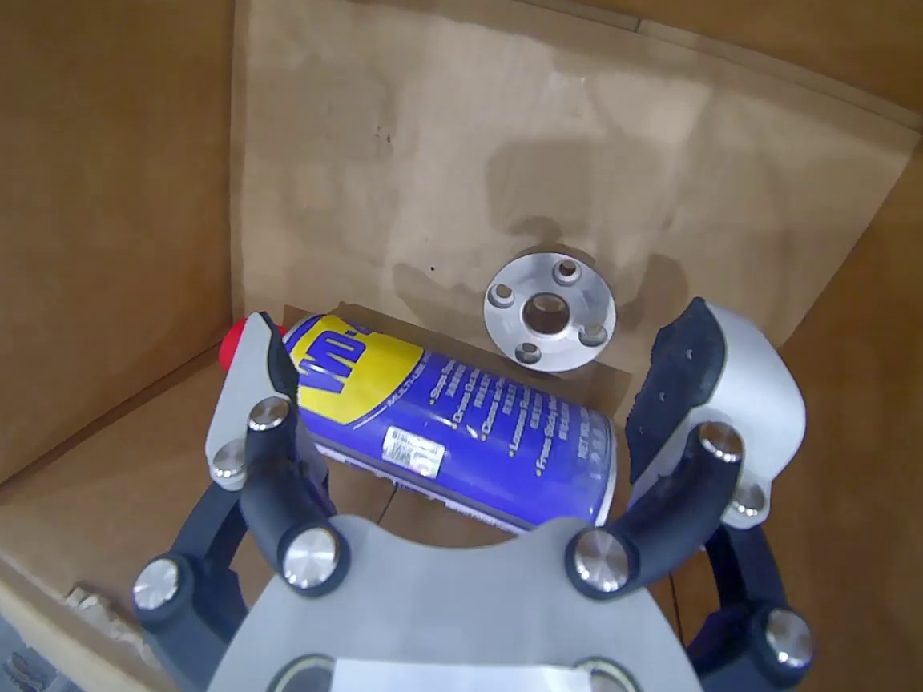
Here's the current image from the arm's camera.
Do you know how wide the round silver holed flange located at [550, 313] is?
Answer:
2.2 inches
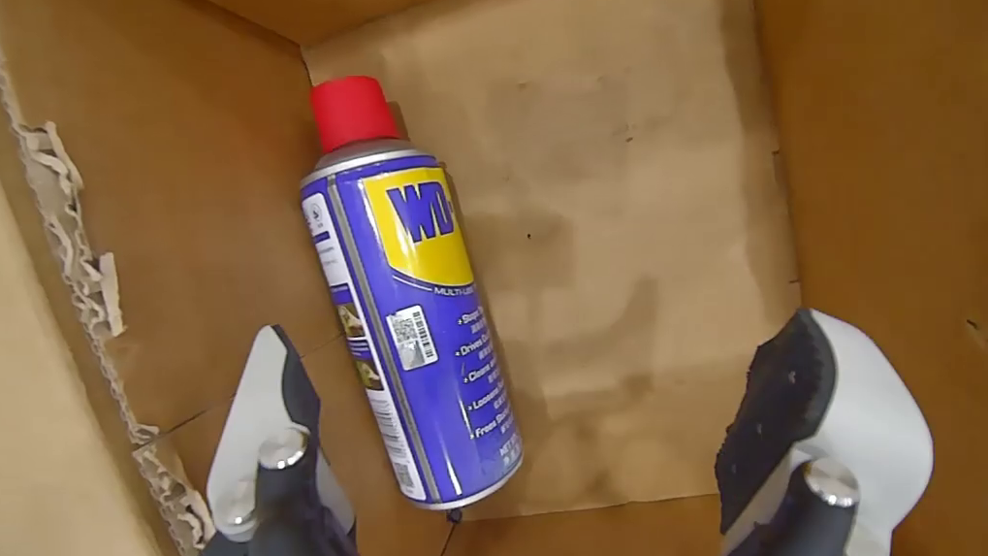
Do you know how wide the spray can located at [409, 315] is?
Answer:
2.4 inches
